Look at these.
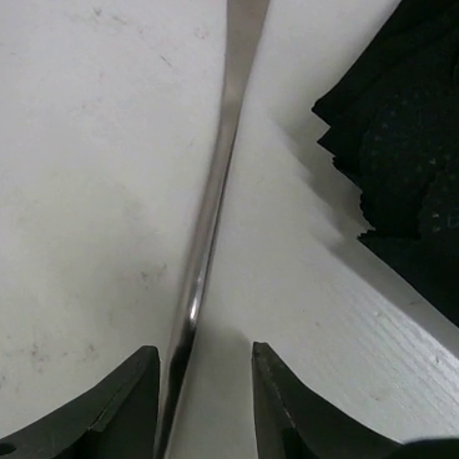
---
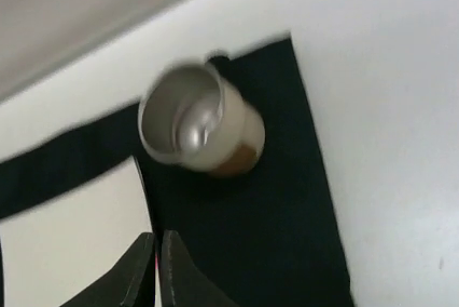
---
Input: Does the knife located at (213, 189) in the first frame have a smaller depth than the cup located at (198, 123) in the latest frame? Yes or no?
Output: yes
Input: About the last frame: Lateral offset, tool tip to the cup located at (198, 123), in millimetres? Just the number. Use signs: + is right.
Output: 25
